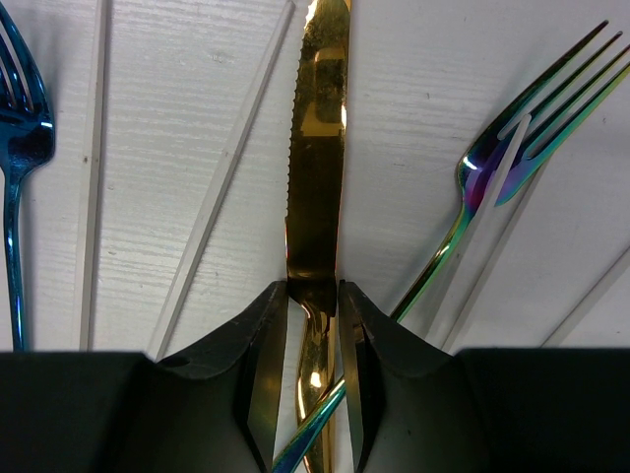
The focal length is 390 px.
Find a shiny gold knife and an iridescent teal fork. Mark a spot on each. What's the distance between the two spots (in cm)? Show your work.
Shiny gold knife: at (318, 130), depth ~ 12.6 cm
Iridescent teal fork: at (27, 123), depth ~ 12.7 cm
Gap in the image plane ~ 9.7 cm
Depth gap = 12.7 - 12.6 = 0.1 cm
Distance = sqrt(gap in the image plane**2 + depth gap**2) = sqrt(9.7**2 + 0.1**2) = 9.7 cm
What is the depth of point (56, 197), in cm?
13.9
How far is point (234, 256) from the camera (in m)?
0.14
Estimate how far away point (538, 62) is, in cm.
11.9
